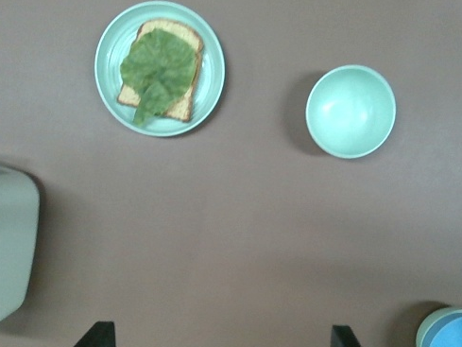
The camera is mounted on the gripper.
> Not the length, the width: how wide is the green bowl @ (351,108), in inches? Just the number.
5
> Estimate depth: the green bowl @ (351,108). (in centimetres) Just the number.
59
